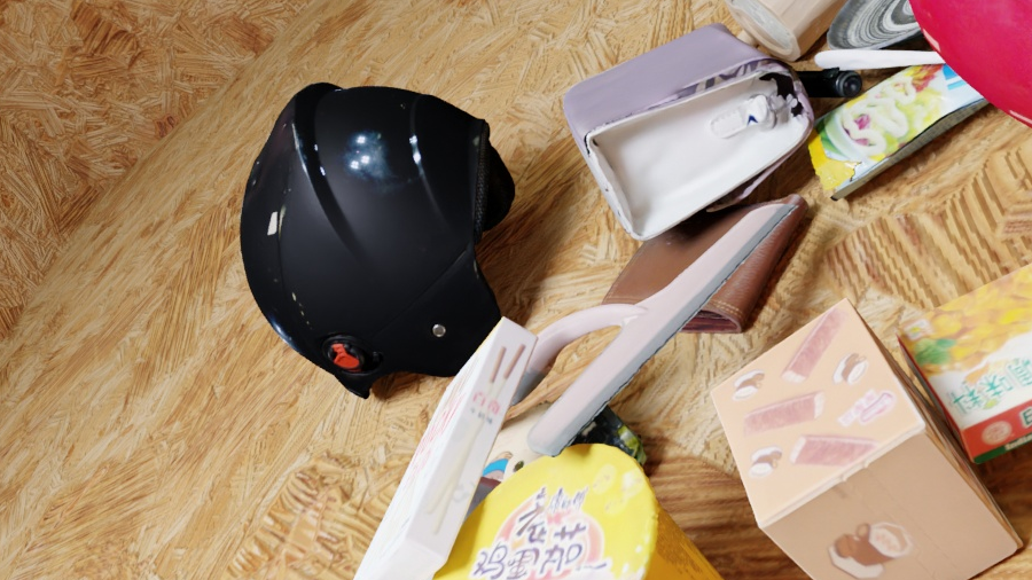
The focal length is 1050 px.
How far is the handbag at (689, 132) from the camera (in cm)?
74.7
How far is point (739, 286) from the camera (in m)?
0.688
